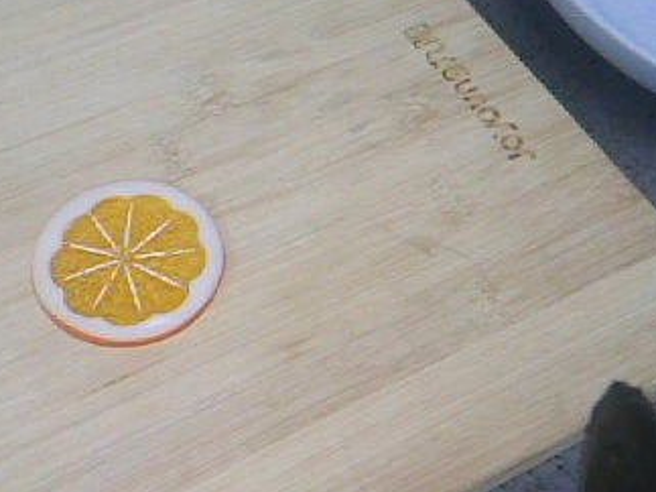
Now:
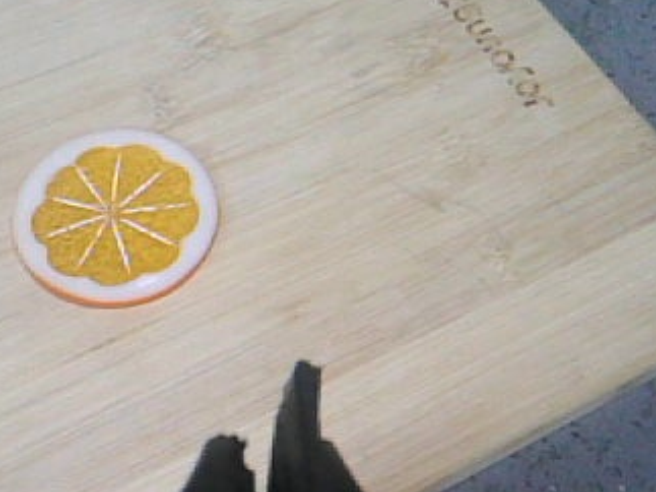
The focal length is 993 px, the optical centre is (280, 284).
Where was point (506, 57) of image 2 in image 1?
[491, 114]
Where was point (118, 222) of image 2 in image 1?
[131, 266]
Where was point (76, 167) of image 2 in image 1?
[91, 216]
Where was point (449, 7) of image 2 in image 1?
[438, 67]
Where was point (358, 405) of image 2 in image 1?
[355, 438]
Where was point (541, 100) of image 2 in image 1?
[524, 153]
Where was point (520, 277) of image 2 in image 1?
[507, 318]
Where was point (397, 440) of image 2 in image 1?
[391, 470]
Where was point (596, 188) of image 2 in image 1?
[577, 235]
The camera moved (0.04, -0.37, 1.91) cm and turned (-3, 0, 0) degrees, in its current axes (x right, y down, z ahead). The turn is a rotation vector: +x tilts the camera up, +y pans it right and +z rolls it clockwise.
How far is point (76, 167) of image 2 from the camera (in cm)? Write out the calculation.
In image 1: (91, 216)
Lens distortion: small
Corrected for the turn = (91, 216) rotated by (3, 0, 0) degrees = (90, 164)
Shift in x = 90 - 76 = 14 px
Pixels from centre = 90 - 280 = -190 px
Depth = (focal length * move right - pixels from centre * move ahead) / shift = (993 * 0.04 - (-190) * 1.91) / 14 = (39.72 - (-362.9)) / 14 = 402.62 / 14 = 28.8 cm
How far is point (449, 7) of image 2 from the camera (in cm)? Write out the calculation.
In image 1: (438, 67)
Lens distortion: small
Corrected for the turn = (438, 67) rotated by (3, 0, 0) degrees = (440, 12)
Shift in x = 440 - 449 = -9 px, too small to triangulate
Estimated depth ~ 33.3 cm
